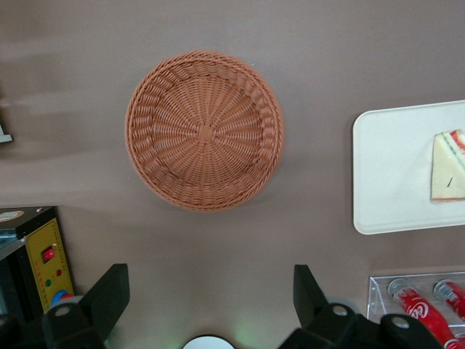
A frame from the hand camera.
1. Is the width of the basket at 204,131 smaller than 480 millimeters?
yes
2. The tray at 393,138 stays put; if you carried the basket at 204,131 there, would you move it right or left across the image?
right
